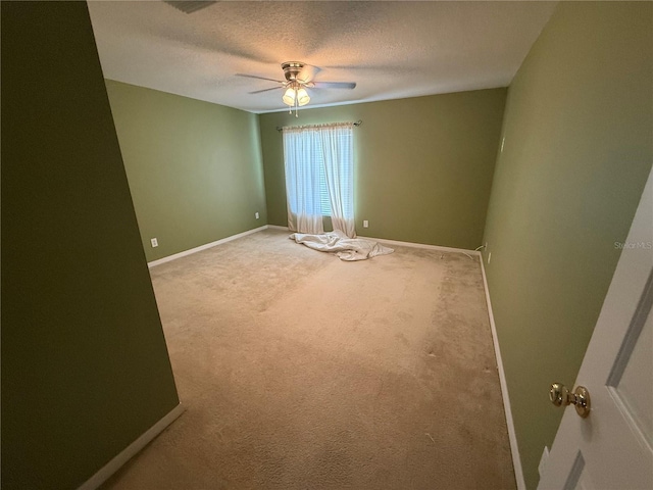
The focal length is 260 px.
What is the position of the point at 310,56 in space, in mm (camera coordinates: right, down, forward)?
(-126, -1503, 2053)

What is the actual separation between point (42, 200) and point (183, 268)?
2.76 meters

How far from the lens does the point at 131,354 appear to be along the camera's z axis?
122 cm

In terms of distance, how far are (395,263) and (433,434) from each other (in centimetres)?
231

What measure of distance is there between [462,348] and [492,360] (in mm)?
191

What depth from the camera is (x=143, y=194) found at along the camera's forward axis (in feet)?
10.8

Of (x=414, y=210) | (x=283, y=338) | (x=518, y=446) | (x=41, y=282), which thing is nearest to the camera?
(x=41, y=282)

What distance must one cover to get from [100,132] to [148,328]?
0.90 m

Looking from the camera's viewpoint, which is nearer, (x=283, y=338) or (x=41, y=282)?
(x=41, y=282)

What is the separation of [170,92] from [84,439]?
146 inches

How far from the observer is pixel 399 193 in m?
4.00

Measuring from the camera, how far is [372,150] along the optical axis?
157 inches

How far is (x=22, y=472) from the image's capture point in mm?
925

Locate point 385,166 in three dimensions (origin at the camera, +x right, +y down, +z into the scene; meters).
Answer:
(0.90, -1.20, 3.96)

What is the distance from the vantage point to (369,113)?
3854 millimetres

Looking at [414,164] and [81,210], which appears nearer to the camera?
[81,210]

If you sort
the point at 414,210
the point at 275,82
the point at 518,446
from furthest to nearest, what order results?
1. the point at 414,210
2. the point at 275,82
3. the point at 518,446

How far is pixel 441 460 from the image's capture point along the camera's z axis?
3.95ft

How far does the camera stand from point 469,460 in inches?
47.5

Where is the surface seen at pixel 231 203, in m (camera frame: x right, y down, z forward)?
(-1.67, -0.72, 4.49)

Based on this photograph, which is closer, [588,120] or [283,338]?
[588,120]

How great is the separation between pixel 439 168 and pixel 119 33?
11.7 feet

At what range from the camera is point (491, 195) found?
335 cm
